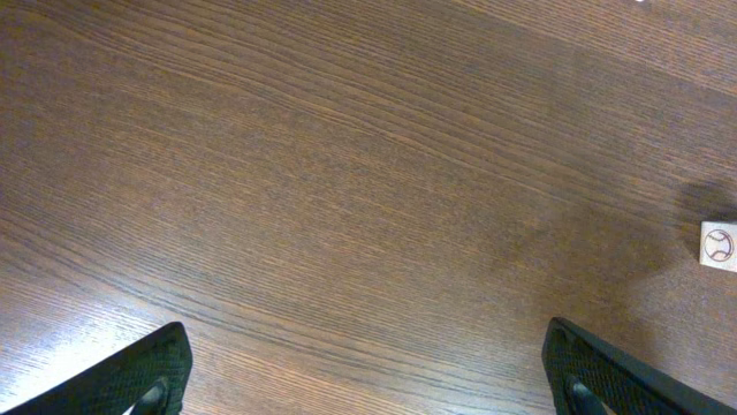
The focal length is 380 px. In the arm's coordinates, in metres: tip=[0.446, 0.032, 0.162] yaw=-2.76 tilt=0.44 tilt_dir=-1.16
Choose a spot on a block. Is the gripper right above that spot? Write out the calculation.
Block: at (717, 257)
Going straight down, the gripper lands at: (370, 252)
Error right in the image ≈ 0.232 m
Error up in the image ≈ 0.002 m
Image right, in the arm's axes = (cos(yaw), sin(yaw)) = (cos(-2.76), sin(-2.76)) = (-0.928, -0.372)
Image up, in the arm's axes = (-sin(yaw), cos(yaw)) = (0.372, -0.928)
Move = error right × image right + error up × image up = 0.232 × (-0.928, -0.372) + 0.002 × (0.372, -0.928) = (-0.215, -0.088) m
Target = tip + move = (0.446, 0.032) + (-0.215, -0.088) = (0.231, -0.056) m
Length of the move = √((-0.215)² + (-0.088)²) = 0.232 m
Lined up (within 0.02 m)? 0.232 ≥ 0.02, so no
